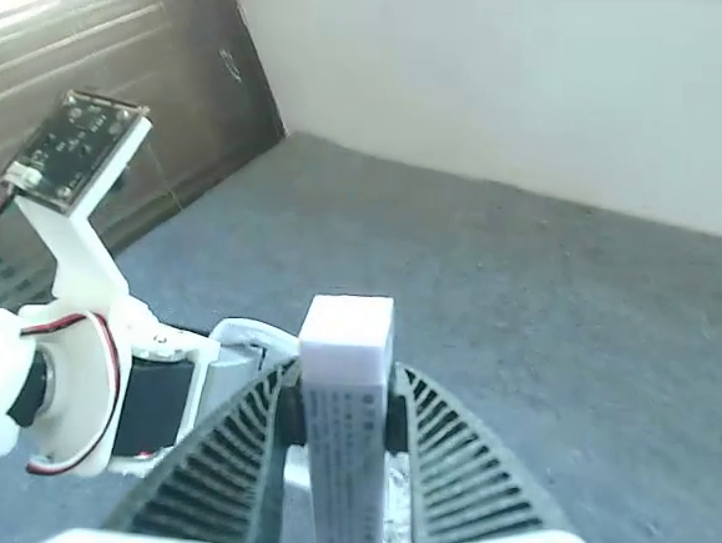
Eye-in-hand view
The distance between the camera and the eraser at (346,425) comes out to twelve centimetres.
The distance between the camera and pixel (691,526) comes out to thirty-three centimetres.
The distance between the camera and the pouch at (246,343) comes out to twenty-four centimetres.
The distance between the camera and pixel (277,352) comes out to twenty-four centimetres.
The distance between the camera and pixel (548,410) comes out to forty-one centimetres.
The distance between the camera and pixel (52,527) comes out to forty-three centimetres.
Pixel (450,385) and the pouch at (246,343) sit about twenty-four centimetres from each other.
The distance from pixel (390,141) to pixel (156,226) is thirty-two centimetres.
